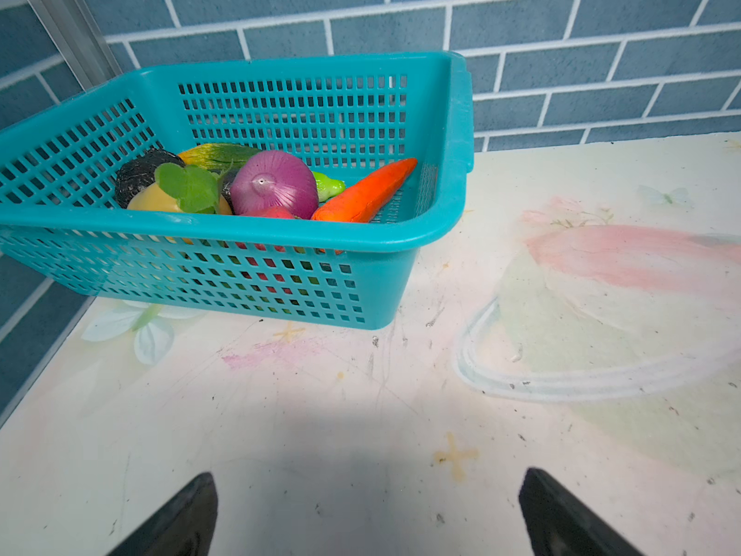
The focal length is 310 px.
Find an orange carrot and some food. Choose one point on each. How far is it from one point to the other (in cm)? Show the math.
Orange carrot: at (356, 205), depth ≈ 27.1 cm
Food: at (276, 180), depth ≈ 25.6 cm
Gap in the image plane ≈ 6.8 cm
Depth gap = 27.1 − 25.6 = 1.5 cm
Distance = √(gap in the image plane² + depth gap²) = √(6.8² + 1.5²) = 7.0 cm
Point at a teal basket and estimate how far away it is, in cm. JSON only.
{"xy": [353, 112], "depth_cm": 32.9}
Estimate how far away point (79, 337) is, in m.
0.25
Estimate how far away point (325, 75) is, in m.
0.31
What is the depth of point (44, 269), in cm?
23.7
